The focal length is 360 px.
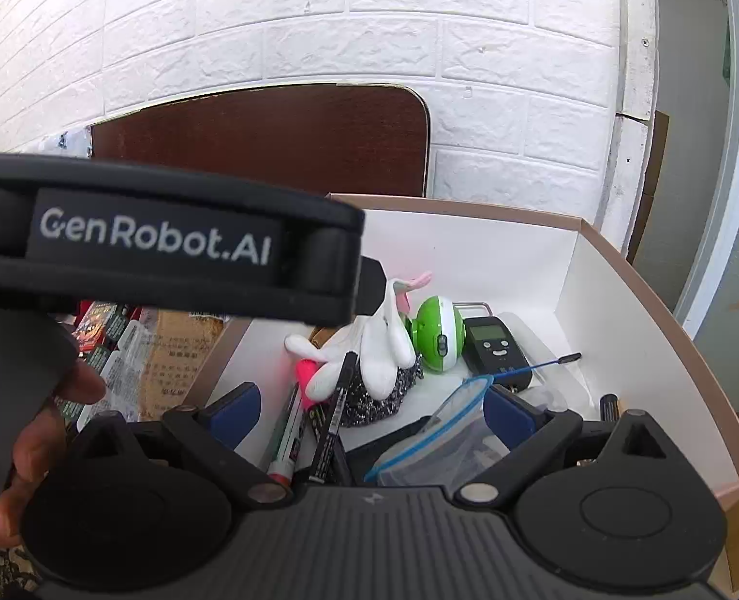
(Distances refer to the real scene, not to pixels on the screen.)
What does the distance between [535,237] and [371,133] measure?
191 mm

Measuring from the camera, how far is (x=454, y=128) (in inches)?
13.55

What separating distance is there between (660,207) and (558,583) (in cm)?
154.1

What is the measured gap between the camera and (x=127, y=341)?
266 millimetres

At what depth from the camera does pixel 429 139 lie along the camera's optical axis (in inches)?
12.24

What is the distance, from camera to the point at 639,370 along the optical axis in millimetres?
202

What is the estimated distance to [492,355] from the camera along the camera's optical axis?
0.28m

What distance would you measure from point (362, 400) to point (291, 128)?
0.27m

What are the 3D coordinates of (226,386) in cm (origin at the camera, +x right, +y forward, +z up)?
(-6.9, 16.1, -4.1)

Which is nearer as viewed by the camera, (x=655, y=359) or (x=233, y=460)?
(x=233, y=460)

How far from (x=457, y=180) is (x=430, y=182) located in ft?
0.10

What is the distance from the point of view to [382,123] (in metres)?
0.31

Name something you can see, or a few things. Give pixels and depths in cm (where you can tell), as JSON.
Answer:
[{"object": "white marker", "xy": [289, 437], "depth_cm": 22.3}, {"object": "black pen", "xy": [332, 417], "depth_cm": 21.4}, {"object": "zip bag", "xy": [441, 432]}]

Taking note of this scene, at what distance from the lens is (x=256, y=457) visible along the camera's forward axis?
7.55 inches

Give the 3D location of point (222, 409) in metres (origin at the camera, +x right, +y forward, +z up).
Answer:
(-0.045, 0.100, -0.033)

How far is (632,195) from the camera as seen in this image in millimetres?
311

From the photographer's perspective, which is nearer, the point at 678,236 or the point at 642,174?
the point at 642,174

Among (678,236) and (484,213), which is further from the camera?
(678,236)
